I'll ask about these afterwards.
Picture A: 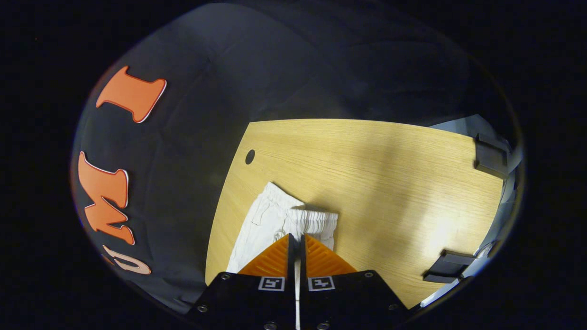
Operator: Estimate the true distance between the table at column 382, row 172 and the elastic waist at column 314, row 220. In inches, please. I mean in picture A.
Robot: approx 4.7 inches
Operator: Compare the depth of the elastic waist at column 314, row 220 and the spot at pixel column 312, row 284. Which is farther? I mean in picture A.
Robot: The elastic waist at column 314, row 220 is further away.
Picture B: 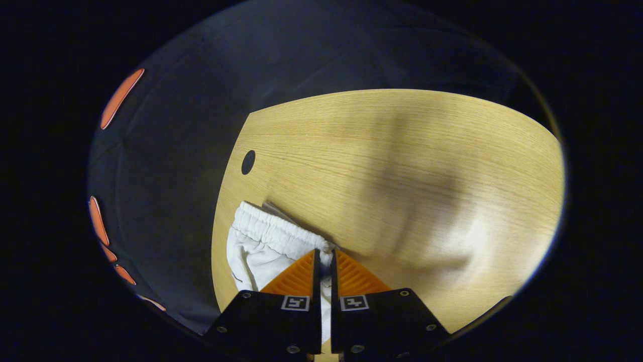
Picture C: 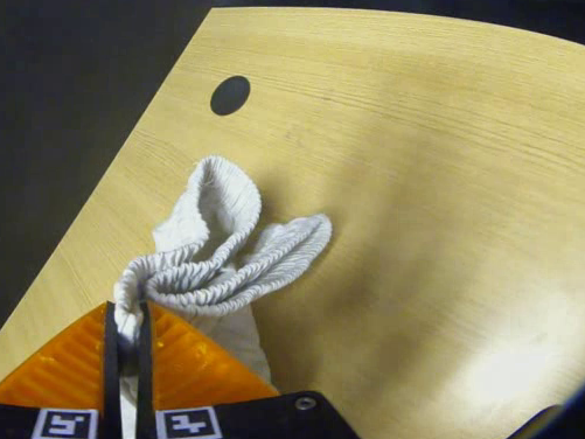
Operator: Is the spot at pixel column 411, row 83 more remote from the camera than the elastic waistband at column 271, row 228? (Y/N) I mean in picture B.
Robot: Y.
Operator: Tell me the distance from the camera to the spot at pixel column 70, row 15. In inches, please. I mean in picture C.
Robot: 12.4 inches, roughly.
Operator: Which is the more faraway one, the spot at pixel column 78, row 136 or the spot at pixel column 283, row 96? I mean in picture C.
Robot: The spot at pixel column 78, row 136 is farther.
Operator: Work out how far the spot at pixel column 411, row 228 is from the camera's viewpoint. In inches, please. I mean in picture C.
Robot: Maybe 7.9 inches.
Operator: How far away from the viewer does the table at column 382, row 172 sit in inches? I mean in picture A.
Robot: It's about 7.1 inches away.
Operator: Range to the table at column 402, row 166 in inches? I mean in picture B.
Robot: About 4.6 inches from the camera.
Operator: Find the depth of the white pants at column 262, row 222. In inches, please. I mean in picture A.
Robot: Roughly 12.2 inches from the viewpoint.
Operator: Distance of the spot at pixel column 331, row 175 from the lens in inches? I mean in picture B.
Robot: 6.3 inches.
